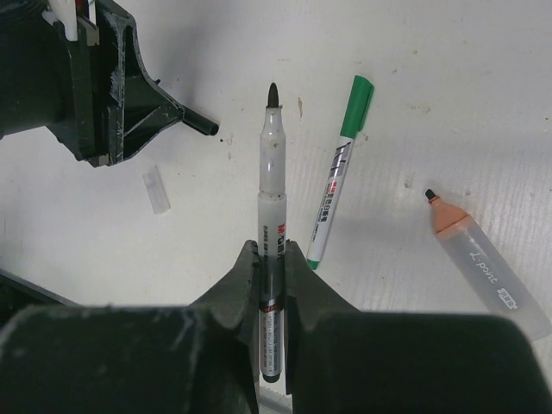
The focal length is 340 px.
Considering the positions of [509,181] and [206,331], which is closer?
[206,331]

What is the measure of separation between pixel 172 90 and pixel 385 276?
0.805 feet

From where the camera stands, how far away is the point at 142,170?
1.082ft

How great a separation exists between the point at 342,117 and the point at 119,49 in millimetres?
148

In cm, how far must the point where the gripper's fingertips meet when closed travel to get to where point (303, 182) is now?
11.7

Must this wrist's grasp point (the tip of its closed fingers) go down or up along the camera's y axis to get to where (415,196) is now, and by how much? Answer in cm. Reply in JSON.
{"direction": "up", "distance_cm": 2.6}

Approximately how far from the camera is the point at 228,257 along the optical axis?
291 mm

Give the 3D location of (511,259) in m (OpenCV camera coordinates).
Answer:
(0.142, 0.030, 0.202)

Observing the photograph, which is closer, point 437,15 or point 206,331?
point 206,331

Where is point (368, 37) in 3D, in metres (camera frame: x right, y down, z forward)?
(0.064, -0.120, 0.232)

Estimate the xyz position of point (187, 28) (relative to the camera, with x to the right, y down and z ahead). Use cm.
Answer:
(-8.1, -16.3, 29.9)

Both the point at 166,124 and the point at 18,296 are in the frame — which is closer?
the point at 166,124

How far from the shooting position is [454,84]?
21.1 cm

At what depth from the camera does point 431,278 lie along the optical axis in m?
0.22

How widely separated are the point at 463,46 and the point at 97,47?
0.22 m

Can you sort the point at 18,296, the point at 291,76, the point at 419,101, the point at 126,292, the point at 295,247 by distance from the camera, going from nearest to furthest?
the point at 295,247 → the point at 419,101 → the point at 291,76 → the point at 126,292 → the point at 18,296

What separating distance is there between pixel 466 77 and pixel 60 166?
1.351 feet

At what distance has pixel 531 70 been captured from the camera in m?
0.19

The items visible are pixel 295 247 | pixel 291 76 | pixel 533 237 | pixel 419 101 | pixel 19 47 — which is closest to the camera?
pixel 295 247

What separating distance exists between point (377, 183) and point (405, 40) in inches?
3.82

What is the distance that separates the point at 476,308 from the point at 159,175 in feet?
0.92

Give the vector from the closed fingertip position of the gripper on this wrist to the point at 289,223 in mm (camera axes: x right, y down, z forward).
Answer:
(11, -6, 115)

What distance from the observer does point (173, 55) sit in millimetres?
307

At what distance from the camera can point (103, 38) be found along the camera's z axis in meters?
0.18

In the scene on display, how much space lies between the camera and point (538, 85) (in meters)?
0.19

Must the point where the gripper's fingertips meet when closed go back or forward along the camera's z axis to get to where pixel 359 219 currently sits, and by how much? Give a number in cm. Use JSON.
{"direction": "forward", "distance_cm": 9.2}

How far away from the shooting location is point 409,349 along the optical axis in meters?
0.03
